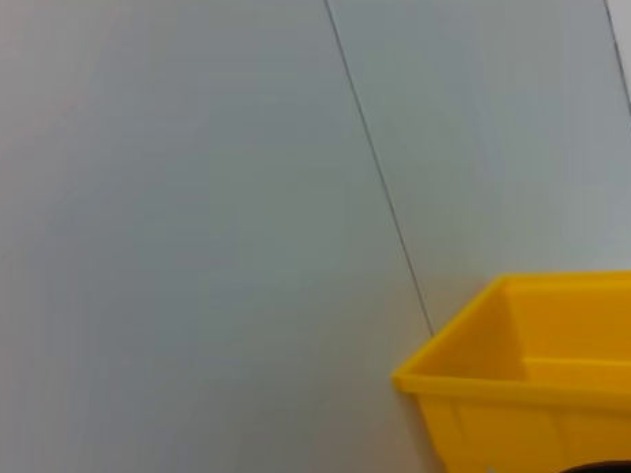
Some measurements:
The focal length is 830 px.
<question>For this image, determine the depth of the spot at (509, 55).
A. 1766 mm B. 2981 mm C. 620 mm D. 1046 mm</question>
<answer>C</answer>
<question>How much distance lies between the spot at (496, 203) and the spot at (158, 372), point to point?
A. 145 mm B. 317 mm</question>
<answer>B</answer>
<question>closer one? the spot at (100, 466) / the spot at (278, 185)
A. the spot at (100, 466) B. the spot at (278, 185)</question>
<answer>A</answer>
<question>If I'm looking through this camera, how far away is the spot at (158, 372)?
A. 354 mm B. 231 mm C. 151 mm</question>
<answer>A</answer>
<question>how far away is the spot at (218, 397) from the camera in this shot
A. 815 mm B. 379 mm</question>
<answer>B</answer>
<question>Less than 800 mm between the lens and the spot at (2, 6)?
A. Yes B. No</question>
<answer>A</answer>
<question>What's the camera's distance to the spot at (496, 203)?
A. 1012 mm B. 592 mm</question>
<answer>B</answer>
<question>Any idea how far the spot at (2, 6) is from the spot at (218, 397)?
A. 60 mm B. 334 mm C. 106 mm D. 188 mm</question>
<answer>D</answer>
